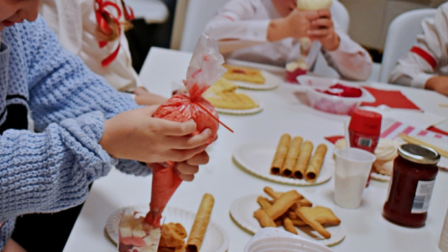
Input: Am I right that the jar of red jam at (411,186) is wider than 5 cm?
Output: yes
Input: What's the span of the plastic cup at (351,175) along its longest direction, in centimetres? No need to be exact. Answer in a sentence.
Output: Taking its longest dimension, the plastic cup at (351,175) measures about 9 cm.
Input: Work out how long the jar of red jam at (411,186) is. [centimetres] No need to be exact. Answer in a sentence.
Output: Lengthwise, the jar of red jam at (411,186) comes in at around 12 cm.
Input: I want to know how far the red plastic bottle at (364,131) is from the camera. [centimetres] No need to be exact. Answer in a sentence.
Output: Relative to the camera, the red plastic bottle at (364,131) sits at a depth of 150 cm.
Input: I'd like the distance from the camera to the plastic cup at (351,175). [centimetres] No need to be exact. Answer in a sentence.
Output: The camera is separated from the plastic cup at (351,175) by 142 cm.
